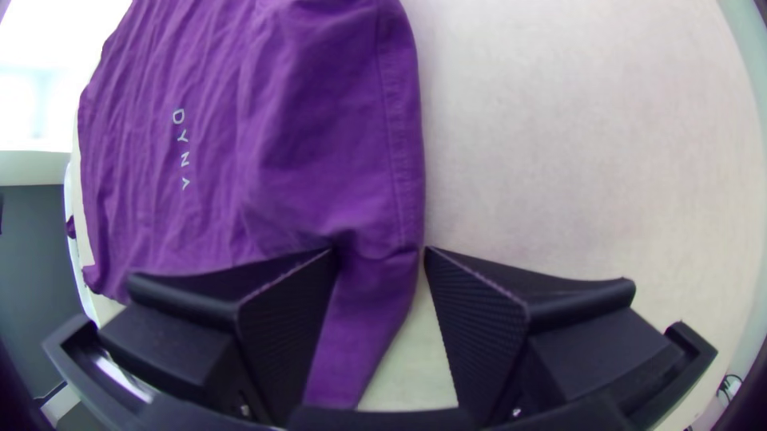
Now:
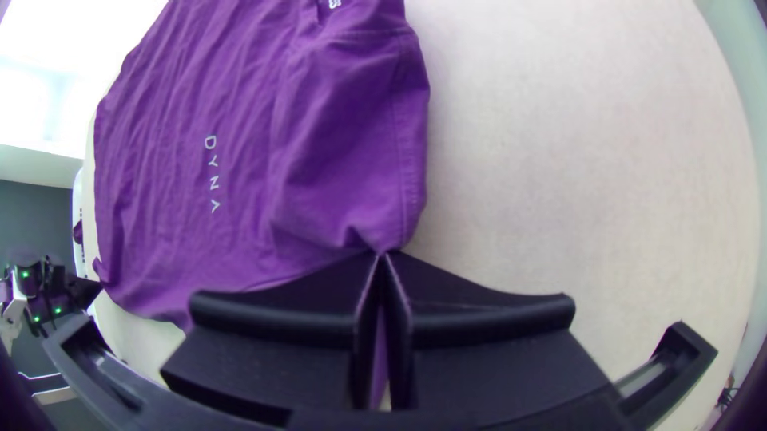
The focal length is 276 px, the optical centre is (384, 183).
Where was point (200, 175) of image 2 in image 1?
[170, 152]
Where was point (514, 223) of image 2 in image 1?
[515, 193]
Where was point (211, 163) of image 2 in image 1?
[180, 138]
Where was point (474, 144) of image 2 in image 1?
[465, 100]
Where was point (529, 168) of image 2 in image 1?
[531, 129]
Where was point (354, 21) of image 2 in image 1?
out of view
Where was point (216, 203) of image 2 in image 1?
[186, 181]
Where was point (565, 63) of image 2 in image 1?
[568, 15]
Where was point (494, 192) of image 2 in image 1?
[490, 156]
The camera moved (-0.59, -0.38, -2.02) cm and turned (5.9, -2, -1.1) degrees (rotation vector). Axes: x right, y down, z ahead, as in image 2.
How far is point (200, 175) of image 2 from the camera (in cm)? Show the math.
Same point in image 1: (170, 152)
Lens distortion: too large to triangulate
Depth ~ 16.1 cm
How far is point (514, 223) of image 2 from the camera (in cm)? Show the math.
Same point in image 1: (515, 193)
Lens distortion: too large to triangulate
Depth ~ 12.1 cm
